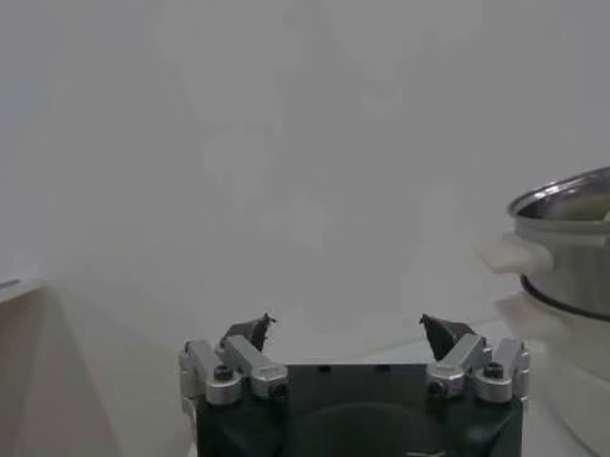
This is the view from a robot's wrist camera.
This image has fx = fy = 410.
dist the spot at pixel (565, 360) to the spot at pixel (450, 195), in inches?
13.5
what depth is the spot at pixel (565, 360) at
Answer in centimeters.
34.8
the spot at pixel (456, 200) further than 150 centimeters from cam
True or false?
false
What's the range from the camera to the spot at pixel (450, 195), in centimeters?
64.6
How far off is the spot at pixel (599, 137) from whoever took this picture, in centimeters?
62.5
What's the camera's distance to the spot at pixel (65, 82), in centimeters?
64.7
